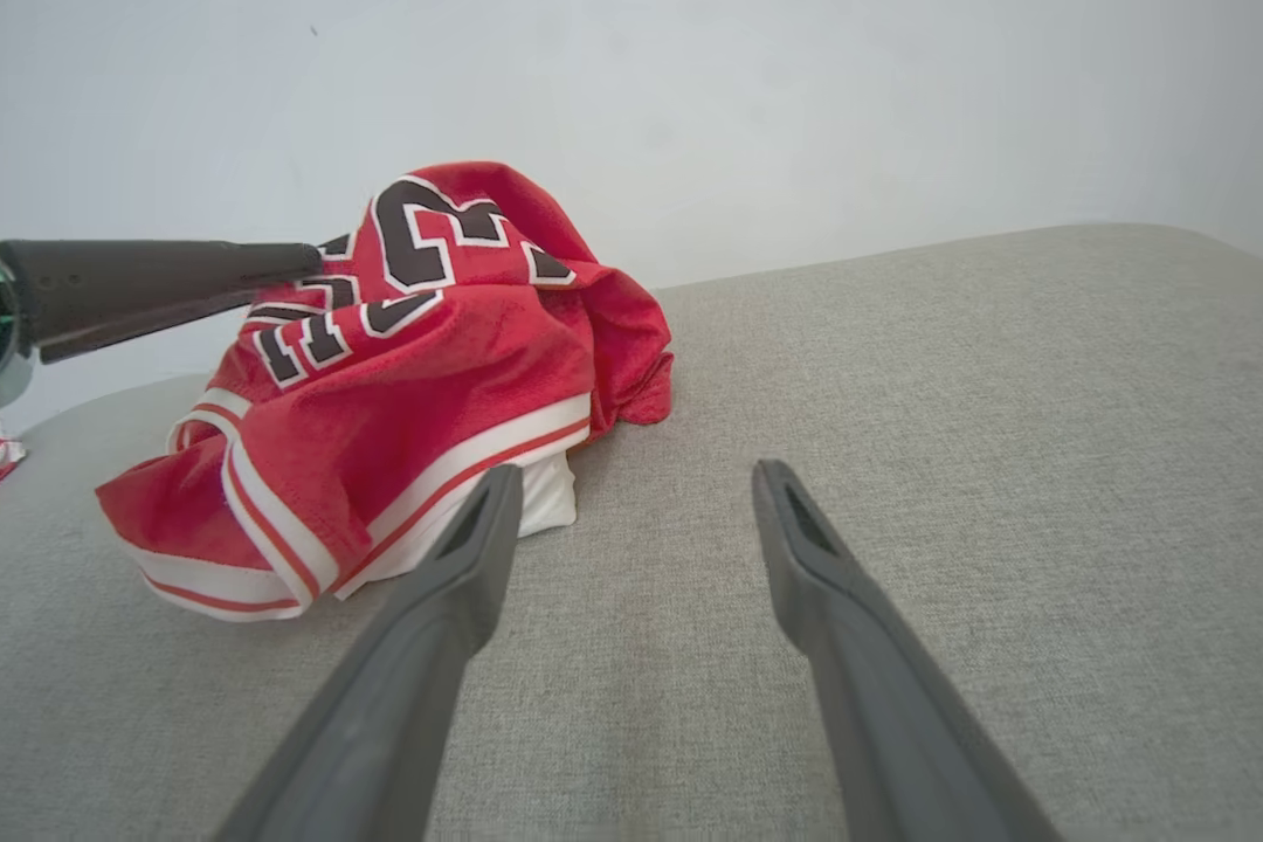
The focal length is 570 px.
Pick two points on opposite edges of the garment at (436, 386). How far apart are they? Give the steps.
Actual size: about 20.2 cm
Edges: (211, 614), (581, 240)
Size in pixels = sqrt((581 - 211)^2 + (614 - 240)^2) = 526 px
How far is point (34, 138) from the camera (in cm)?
57.5
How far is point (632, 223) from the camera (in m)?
0.62
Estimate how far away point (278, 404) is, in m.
0.18
